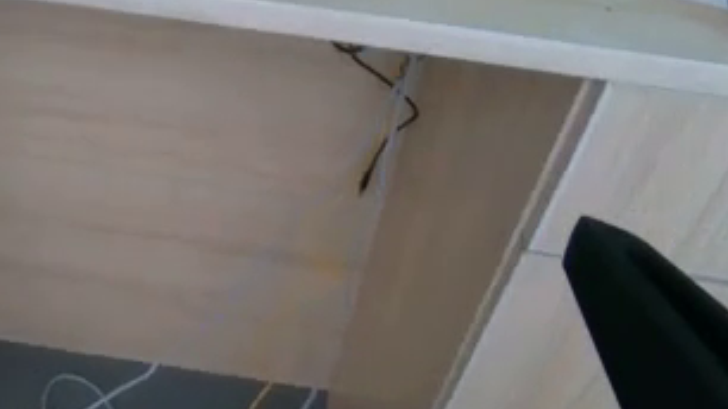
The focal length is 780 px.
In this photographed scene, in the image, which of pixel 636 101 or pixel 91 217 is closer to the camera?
pixel 636 101

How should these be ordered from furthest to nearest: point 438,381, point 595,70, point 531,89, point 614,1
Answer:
point 438,381, point 531,89, point 614,1, point 595,70

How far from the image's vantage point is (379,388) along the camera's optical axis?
0.92 m

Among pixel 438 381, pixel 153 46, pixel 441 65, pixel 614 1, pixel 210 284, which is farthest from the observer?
pixel 210 284

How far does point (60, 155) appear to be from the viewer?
1.07 meters

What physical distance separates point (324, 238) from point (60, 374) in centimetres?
53.3

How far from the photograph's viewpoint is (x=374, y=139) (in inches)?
41.91

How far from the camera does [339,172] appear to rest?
109.7 cm

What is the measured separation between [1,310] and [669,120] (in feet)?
3.67

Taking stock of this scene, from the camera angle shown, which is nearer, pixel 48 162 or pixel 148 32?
pixel 148 32

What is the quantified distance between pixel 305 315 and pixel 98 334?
1.195ft

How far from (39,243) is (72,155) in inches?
7.51

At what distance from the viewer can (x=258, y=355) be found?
4.367 feet

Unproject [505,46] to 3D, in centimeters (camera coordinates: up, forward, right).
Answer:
(8.6, 46.8, 7.6)

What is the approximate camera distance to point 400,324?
87.8 cm

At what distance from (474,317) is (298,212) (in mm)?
557

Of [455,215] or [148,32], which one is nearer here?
[455,215]

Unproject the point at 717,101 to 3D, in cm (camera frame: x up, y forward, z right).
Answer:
(5.6, 49.5, 19.5)

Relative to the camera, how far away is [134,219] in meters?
1.15

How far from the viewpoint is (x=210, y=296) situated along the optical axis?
1243 mm

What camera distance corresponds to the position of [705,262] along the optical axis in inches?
22.50

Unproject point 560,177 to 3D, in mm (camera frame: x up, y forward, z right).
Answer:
(15, 528, 120)

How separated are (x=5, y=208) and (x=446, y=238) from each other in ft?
2.36
